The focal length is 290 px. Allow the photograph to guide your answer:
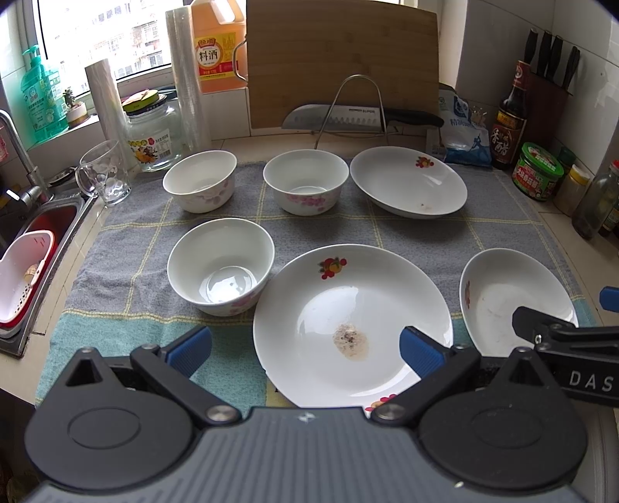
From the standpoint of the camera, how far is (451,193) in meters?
0.40

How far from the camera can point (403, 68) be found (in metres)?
0.42

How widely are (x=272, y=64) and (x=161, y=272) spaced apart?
0.37 metres

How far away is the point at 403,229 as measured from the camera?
0.37 m

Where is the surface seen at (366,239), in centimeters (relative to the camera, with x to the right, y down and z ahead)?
(7.5, -2.4, 35.7)

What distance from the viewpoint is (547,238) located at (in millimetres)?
355

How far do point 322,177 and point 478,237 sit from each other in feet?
0.79

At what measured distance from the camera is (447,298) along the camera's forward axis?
11.66 inches

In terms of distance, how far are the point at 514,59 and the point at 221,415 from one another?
0.76 m

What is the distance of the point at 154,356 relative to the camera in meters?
0.08

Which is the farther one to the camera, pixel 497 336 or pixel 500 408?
pixel 497 336

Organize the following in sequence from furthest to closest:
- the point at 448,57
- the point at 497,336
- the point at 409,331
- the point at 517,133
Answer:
1. the point at 448,57
2. the point at 517,133
3. the point at 497,336
4. the point at 409,331

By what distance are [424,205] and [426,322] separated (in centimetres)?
20.1

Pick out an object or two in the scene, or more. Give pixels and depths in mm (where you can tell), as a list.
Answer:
- grey checked cloth [387, 232]: 365 mm
- glass mug [103, 178]
- sink [64, 210]: 448 mm

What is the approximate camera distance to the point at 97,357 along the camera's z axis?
0.245 ft

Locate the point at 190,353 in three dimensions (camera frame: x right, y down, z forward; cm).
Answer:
(-5.0, 4.1, 11.4)

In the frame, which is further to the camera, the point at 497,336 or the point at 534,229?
the point at 534,229

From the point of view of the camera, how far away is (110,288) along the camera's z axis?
1.000 feet
